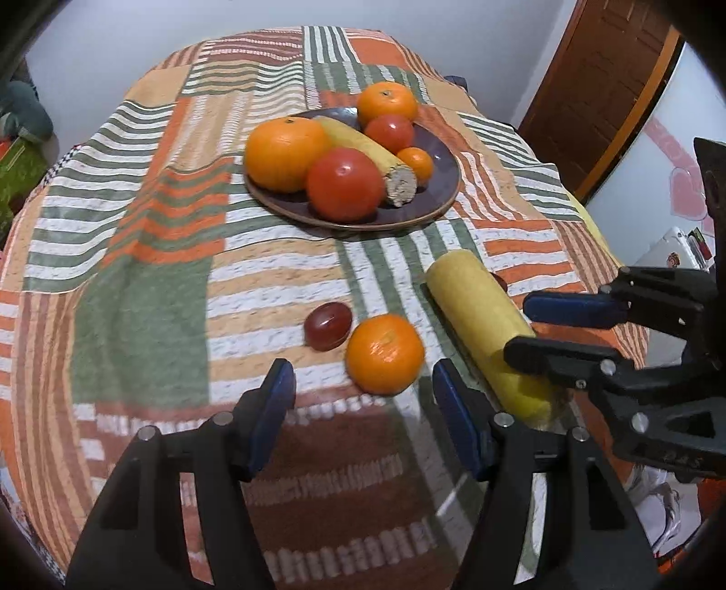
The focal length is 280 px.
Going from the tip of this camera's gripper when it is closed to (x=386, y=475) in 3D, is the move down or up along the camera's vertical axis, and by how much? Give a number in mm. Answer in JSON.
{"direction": "down", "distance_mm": 46}

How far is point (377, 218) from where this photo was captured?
0.627 ft

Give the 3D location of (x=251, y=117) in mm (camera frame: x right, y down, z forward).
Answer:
(-134, -208, 264)

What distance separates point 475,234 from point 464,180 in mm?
82

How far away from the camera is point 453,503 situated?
0.310 feet

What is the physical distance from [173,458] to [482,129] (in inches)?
18.42

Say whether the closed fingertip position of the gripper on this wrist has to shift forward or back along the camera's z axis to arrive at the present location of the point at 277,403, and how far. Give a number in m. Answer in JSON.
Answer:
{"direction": "back", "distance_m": 0.037}

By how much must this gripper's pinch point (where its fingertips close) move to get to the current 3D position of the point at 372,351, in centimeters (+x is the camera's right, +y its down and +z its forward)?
(0.4, -1.0, -1.3)

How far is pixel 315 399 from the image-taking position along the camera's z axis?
126 millimetres

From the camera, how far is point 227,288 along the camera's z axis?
0.149 metres

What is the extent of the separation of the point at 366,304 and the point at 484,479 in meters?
0.112

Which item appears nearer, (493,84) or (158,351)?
(158,351)

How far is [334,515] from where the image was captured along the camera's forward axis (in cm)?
9.0

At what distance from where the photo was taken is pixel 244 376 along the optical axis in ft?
0.417

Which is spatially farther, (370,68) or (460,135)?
(370,68)

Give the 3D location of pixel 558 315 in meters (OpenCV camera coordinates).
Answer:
(0.101, 0.012, 0.120)

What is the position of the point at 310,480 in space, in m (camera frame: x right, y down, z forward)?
(-0.024, 0.083, 0.101)

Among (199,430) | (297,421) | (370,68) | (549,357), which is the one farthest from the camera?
(370,68)

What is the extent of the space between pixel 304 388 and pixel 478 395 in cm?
8.1

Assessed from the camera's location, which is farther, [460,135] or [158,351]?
[460,135]

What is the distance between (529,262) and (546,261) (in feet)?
0.102

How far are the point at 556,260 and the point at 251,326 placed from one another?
0.851ft

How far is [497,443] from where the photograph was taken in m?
0.066

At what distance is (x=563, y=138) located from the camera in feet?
4.484

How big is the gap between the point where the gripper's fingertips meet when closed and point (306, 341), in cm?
3.2

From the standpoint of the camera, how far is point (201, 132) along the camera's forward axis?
0.803 feet

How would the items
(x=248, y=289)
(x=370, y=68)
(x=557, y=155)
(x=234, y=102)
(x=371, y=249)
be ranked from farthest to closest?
(x=557, y=155)
(x=370, y=68)
(x=234, y=102)
(x=371, y=249)
(x=248, y=289)
